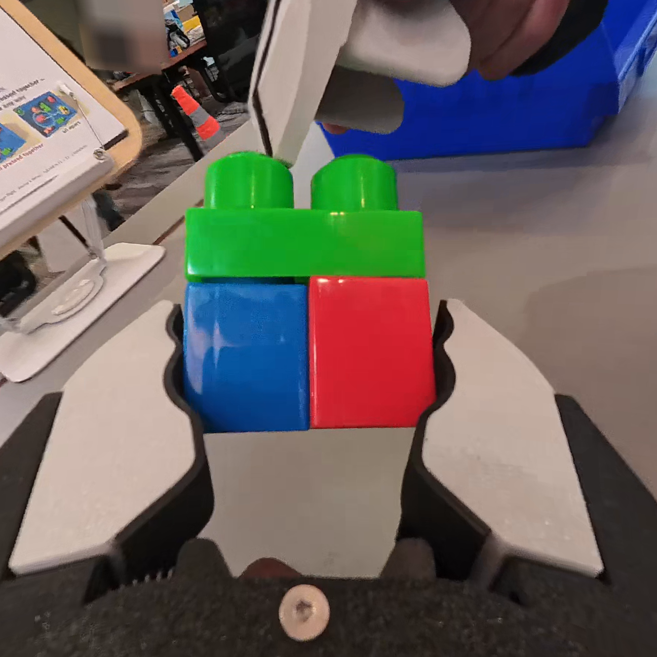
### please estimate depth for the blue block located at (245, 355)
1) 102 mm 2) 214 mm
1)

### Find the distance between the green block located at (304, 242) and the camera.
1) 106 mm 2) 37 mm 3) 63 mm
1)

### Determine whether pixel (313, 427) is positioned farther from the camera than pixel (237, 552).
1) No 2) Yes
1)

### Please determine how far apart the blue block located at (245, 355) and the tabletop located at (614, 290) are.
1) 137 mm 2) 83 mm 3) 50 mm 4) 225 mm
4)

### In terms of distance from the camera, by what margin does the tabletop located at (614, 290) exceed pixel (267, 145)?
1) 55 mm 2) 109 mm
2)

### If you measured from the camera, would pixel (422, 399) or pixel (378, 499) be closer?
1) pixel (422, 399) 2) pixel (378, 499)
1)

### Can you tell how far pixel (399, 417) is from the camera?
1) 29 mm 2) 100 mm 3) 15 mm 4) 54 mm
2)

